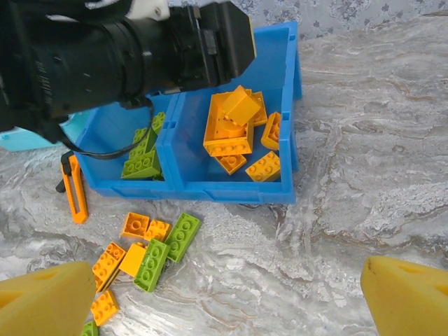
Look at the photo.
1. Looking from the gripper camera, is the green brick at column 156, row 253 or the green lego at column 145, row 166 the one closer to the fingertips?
green brick
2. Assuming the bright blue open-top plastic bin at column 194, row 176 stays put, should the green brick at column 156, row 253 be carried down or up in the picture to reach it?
up
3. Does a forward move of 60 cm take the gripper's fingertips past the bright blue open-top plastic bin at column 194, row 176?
yes
